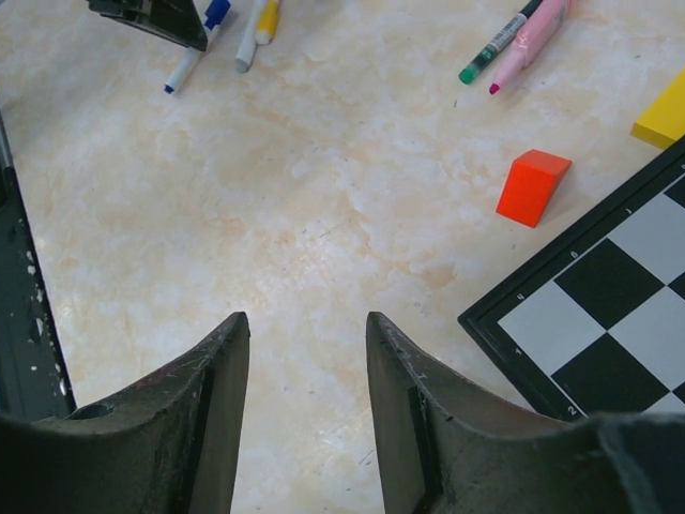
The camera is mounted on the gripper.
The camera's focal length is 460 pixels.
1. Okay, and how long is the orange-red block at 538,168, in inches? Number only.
1.7
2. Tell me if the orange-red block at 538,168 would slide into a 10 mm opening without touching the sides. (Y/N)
N.
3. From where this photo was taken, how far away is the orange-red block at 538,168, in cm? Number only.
26.1
